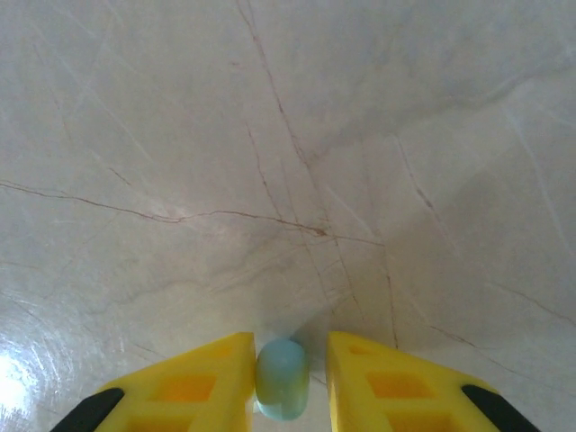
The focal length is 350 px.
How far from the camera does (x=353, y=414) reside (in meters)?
0.060

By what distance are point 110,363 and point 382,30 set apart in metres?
0.128

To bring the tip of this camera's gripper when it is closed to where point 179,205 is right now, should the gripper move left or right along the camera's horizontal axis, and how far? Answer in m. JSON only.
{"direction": "left", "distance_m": 0.028}

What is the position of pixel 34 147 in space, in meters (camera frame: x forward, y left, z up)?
(0.093, 0.066, 0.019)

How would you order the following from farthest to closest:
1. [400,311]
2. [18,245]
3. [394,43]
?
1. [18,245]
2. [400,311]
3. [394,43]

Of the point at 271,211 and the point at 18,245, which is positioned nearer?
the point at 271,211

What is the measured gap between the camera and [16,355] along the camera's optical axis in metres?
0.134

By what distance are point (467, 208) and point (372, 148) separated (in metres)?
0.023

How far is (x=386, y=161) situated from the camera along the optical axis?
7.2cm

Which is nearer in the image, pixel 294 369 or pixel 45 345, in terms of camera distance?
pixel 294 369

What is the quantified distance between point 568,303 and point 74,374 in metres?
0.154

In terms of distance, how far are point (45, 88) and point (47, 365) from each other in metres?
0.103

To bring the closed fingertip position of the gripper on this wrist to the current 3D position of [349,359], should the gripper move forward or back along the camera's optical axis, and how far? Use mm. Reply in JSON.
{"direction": "back", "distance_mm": 19}

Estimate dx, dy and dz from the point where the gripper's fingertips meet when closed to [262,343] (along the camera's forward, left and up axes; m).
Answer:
(0.007, 0.008, -0.001)

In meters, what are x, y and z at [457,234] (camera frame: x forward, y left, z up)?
(0.074, -0.037, -0.004)

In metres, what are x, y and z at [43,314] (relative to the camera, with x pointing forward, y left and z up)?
(0.120, 0.082, -0.033)

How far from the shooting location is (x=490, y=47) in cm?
6.0

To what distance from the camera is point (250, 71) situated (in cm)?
7.2

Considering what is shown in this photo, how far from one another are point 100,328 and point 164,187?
2.37 inches

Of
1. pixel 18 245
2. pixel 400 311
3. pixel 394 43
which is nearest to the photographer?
pixel 394 43

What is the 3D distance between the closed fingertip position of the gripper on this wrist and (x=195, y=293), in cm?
3.0

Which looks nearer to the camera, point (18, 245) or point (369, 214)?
point (369, 214)

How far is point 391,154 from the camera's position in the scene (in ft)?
0.233

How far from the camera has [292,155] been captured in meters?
0.076

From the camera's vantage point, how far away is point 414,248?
7.8 centimetres

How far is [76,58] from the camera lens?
0.080m
